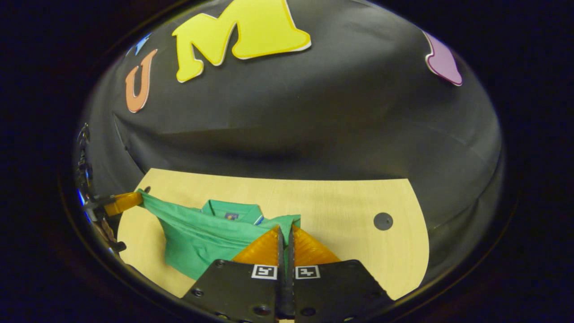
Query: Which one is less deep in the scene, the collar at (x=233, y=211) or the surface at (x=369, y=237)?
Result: surface at (x=369, y=237)
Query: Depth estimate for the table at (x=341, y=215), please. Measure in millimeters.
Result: 306
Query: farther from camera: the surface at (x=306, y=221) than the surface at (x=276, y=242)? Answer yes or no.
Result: yes
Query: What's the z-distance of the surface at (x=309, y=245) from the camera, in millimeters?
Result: 98
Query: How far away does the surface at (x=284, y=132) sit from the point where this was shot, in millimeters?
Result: 321
